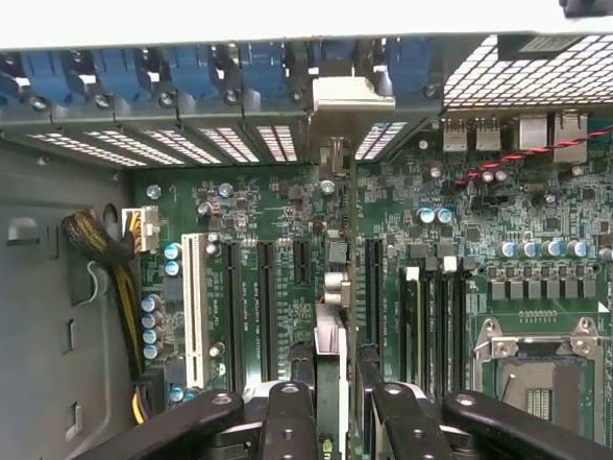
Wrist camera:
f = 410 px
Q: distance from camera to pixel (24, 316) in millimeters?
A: 155 mm
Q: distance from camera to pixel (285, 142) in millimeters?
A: 174 mm
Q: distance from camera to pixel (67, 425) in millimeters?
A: 179 mm
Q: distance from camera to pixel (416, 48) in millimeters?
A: 111 mm
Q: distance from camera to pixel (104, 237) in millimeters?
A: 174 mm
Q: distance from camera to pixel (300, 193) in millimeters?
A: 236 mm
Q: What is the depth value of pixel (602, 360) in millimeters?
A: 234 mm
